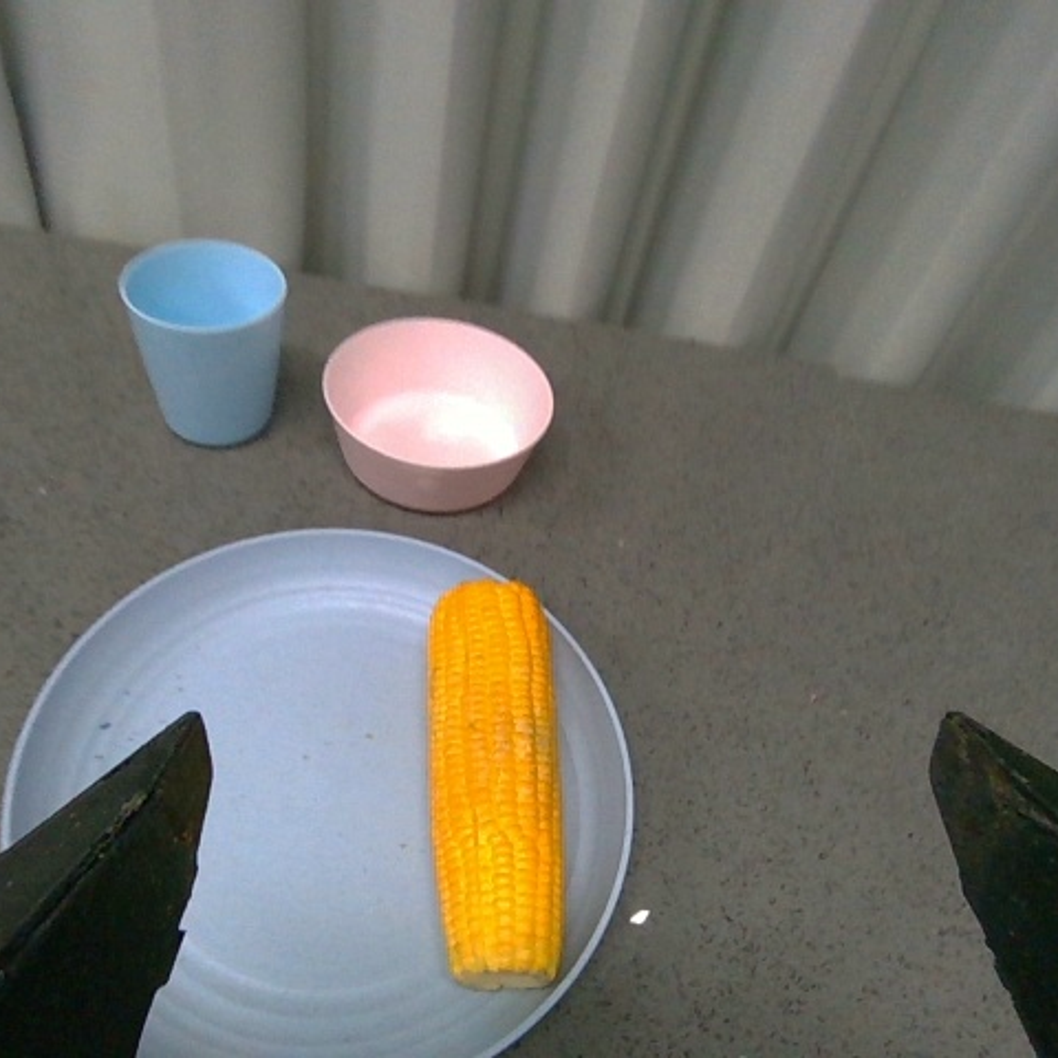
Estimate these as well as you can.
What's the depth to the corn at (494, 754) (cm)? 30.4 cm.
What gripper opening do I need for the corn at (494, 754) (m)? 0.045 m.
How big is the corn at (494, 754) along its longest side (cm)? 14.6 cm.
